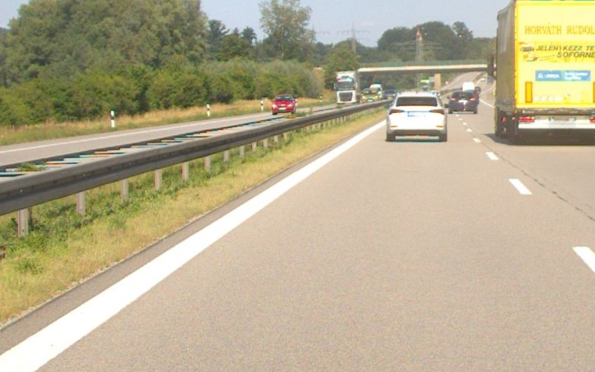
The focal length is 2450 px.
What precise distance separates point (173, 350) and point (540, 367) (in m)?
2.24

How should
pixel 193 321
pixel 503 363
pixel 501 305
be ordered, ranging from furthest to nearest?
pixel 501 305 > pixel 193 321 > pixel 503 363

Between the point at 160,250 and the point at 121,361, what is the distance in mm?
9261

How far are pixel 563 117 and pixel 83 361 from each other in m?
51.3

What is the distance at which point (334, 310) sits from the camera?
16.8 m

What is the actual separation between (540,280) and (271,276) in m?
2.21

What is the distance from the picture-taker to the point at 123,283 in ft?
62.1

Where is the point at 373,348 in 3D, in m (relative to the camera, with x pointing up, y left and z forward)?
(-0.95, -0.45, 14.45)

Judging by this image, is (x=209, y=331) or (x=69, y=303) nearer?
(x=209, y=331)

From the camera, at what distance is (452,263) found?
830 inches

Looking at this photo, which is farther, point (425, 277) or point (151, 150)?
point (151, 150)

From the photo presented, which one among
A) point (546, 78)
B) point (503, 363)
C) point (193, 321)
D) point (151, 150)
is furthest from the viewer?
point (546, 78)

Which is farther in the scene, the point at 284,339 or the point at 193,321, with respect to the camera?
the point at 193,321

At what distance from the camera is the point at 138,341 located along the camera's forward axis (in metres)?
14.8

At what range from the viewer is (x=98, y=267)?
67.0ft

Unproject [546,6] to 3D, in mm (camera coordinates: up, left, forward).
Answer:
(4659, -6507, 63856)

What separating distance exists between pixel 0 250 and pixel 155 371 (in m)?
8.90

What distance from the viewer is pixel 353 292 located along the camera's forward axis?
18367mm

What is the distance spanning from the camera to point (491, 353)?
46.4 ft

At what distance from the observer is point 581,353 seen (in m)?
14.1

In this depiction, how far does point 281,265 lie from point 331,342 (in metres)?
6.17

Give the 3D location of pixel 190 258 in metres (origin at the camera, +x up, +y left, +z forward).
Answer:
(-0.64, 0.94, 21.74)

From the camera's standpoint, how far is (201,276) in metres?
19.8
